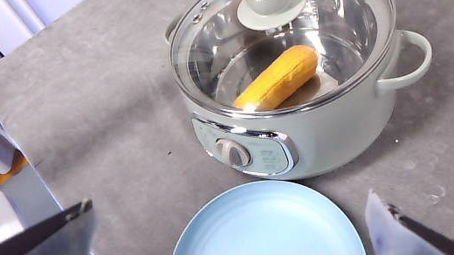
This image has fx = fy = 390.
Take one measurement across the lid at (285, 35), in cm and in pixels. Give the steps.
Actual span ≈ 23.8 cm
Endpoints: (170, 57), (393, 16)
Apparent span = √((393 - 170)² + (57 - 16)²) = 227 px
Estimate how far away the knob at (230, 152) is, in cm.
41.2
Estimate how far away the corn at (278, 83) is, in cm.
45.7
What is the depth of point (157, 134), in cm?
56.4
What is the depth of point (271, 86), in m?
0.449
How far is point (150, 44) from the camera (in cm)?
69.3
